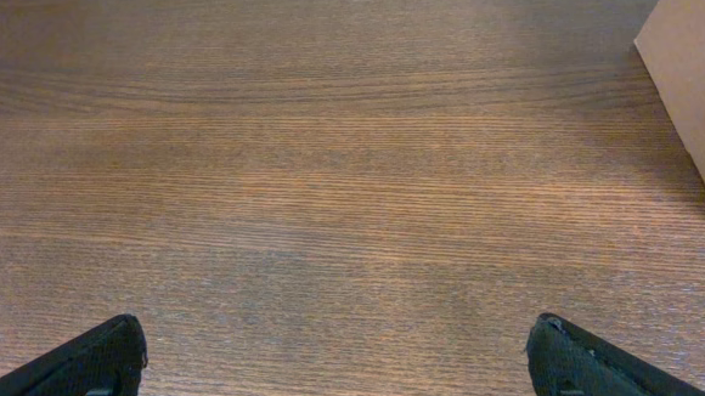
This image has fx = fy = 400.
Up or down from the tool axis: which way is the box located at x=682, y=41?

Go up.

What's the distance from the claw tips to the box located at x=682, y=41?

24.0 cm in a straight line.

